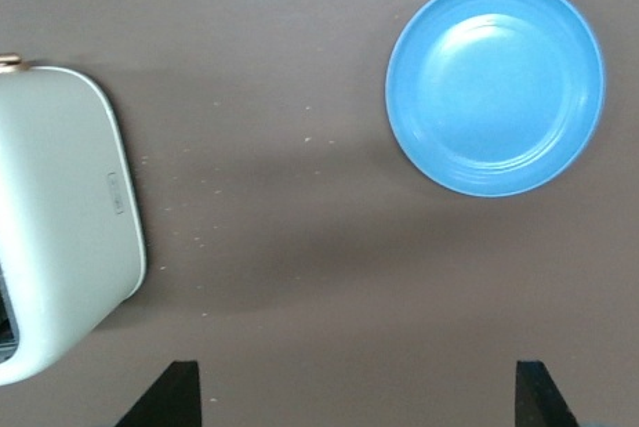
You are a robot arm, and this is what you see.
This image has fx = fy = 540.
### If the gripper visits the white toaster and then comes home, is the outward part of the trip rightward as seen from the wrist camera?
No.

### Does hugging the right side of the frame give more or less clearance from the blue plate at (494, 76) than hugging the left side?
Less.

